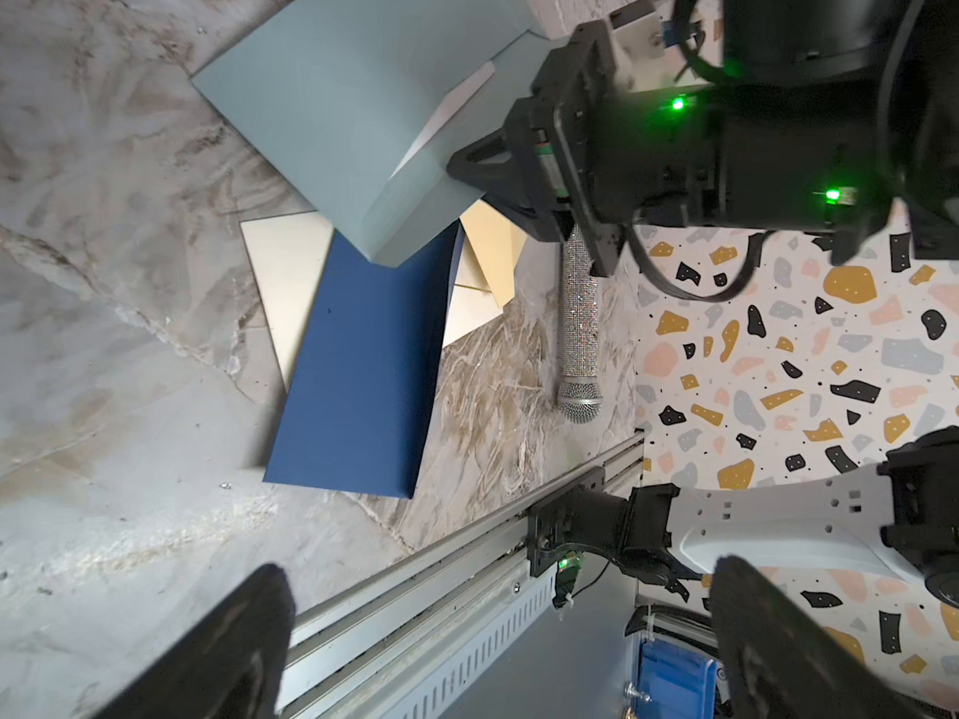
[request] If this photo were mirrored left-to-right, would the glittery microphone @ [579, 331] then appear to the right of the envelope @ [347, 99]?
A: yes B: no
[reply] B: no
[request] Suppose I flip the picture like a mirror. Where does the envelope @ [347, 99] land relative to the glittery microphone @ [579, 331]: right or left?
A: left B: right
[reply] B: right
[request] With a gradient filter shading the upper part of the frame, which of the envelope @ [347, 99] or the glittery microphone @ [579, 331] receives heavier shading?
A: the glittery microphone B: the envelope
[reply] B: the envelope
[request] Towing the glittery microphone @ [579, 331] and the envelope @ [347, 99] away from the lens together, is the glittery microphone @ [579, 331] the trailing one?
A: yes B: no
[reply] B: no
